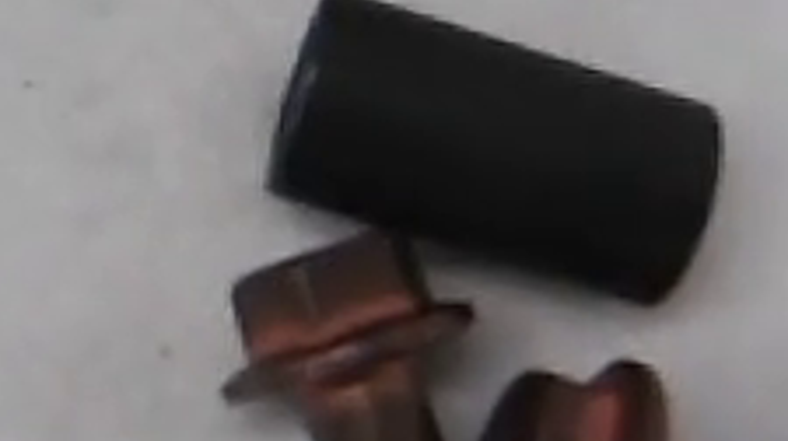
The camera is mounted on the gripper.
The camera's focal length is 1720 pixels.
For the smooth black sleeve, the width is 1.8 centimeters.
As the crow flies, the coppery threaded bolt seen at (x=351, y=334) to the smooth black sleeve seen at (x=492, y=145) is 1.9 centimeters.
The object referred to as the smooth black sleeve is roughly 3.6 centimeters long.
The coppery threaded bolt has a depth from the camera of 13.5 centimeters.
